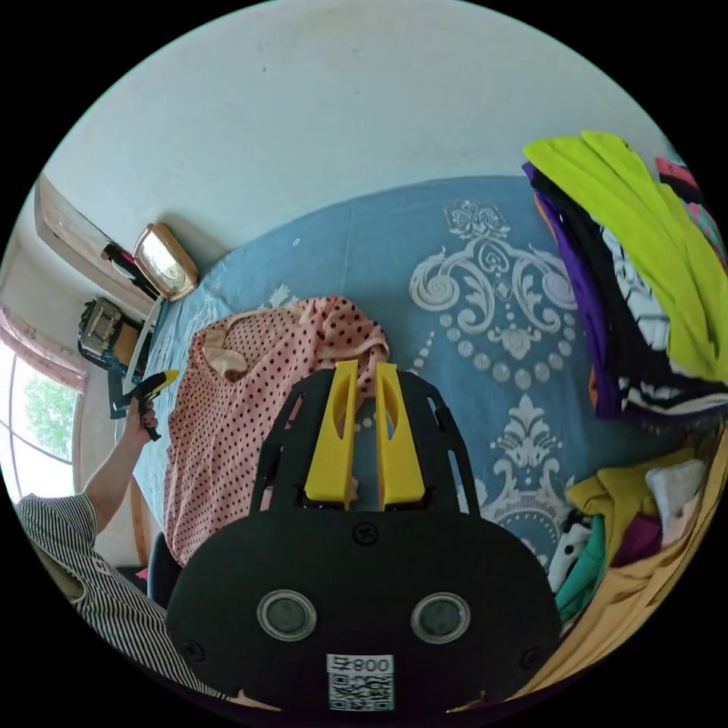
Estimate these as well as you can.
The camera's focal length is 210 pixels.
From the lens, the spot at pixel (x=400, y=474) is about 7 centimeters away.
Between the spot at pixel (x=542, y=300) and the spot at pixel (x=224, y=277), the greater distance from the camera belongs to the spot at pixel (x=224, y=277).
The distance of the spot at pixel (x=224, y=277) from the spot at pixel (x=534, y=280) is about 93 centimeters.
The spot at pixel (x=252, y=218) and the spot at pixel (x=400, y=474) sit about 92 centimeters from each other.
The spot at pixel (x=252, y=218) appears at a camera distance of 61 centimeters.
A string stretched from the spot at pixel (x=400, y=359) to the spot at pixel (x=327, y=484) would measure 24 centimeters.
